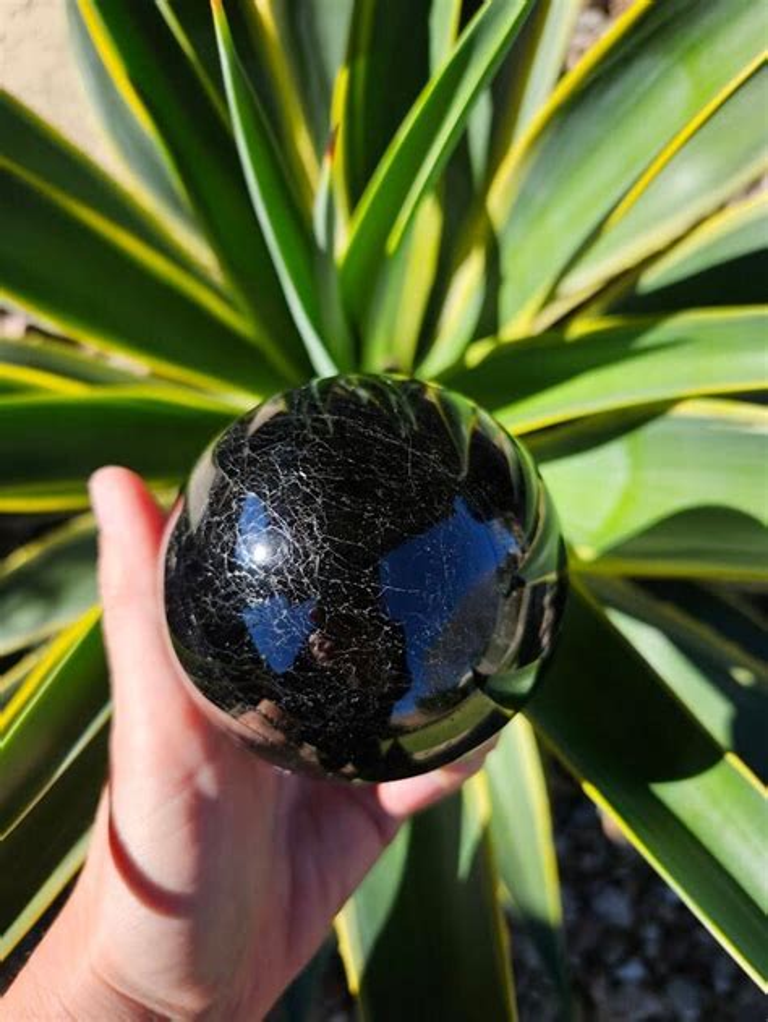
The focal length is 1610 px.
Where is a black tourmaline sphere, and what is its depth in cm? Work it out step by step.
Location: (363, 577)
Edge pixels: (292, 768), (438, 389)
Apparent size = √((438 - 292)² + (768 - 389)²) = 406 px
Real size ≈ 9.4 cm
Depth = focal length · real size / apparent size = 1610 · 9.4 / 406 = 37.3 cm
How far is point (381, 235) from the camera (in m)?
0.476
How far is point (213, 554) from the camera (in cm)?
37.4
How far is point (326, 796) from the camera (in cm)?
51.2
